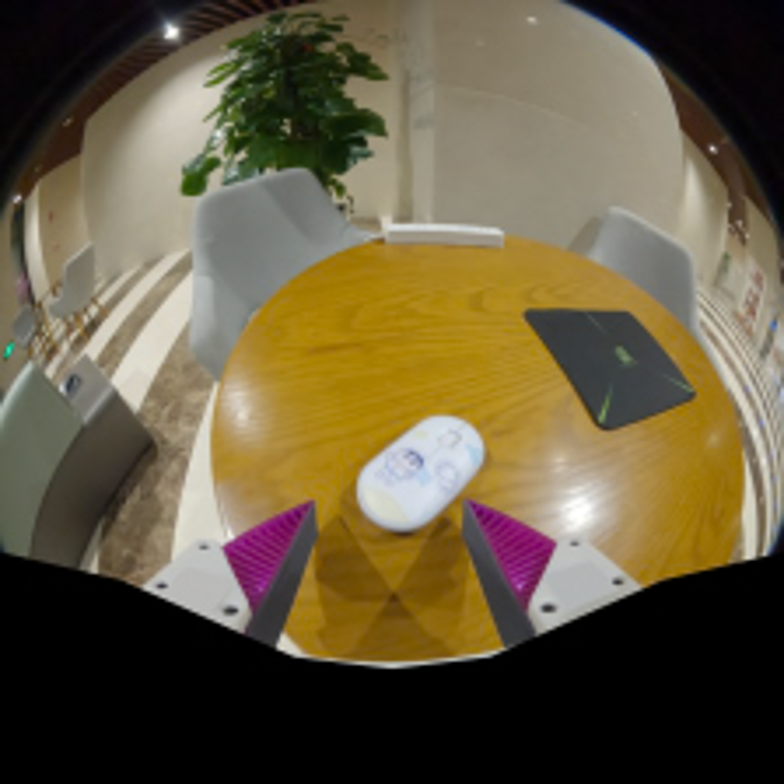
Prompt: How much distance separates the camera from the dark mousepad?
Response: The camera is 0.307 m from the dark mousepad.

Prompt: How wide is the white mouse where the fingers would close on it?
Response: I'd say 0.056 m.

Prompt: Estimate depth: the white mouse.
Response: Its depth is about 0.199 m.

